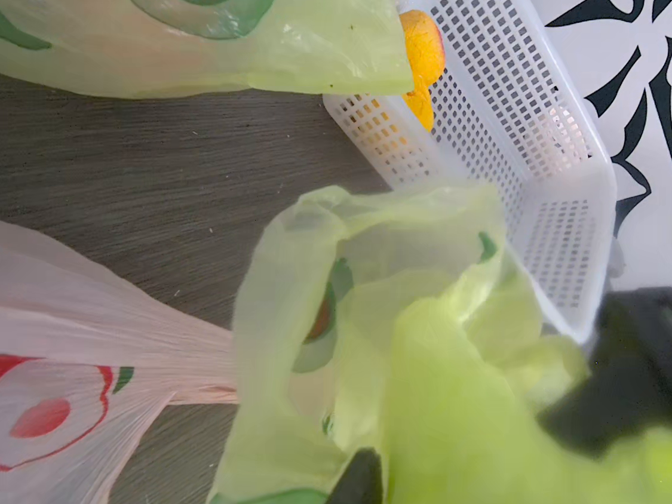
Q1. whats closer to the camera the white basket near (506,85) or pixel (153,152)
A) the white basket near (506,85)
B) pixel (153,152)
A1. B)

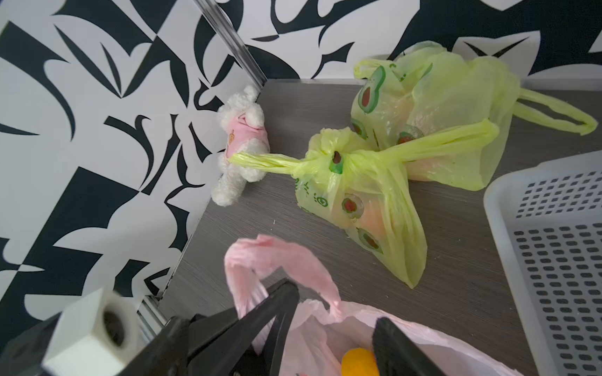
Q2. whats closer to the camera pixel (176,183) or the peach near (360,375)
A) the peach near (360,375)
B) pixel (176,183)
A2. A)

